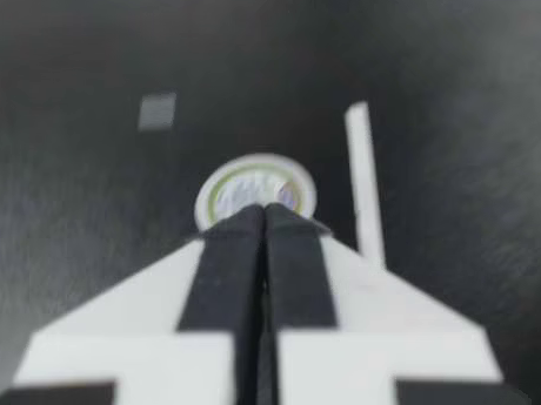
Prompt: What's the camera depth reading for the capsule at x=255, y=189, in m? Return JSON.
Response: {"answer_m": 0.361}

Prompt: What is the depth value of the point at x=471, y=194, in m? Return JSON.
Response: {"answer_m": 0.350}

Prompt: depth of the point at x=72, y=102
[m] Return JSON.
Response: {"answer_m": 0.418}

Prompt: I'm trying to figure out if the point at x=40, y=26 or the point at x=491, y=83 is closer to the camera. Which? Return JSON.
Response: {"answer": "point at x=491, y=83"}

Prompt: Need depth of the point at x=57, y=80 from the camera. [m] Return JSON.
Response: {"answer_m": 0.430}

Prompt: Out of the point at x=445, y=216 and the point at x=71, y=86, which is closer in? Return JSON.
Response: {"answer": "point at x=445, y=216"}

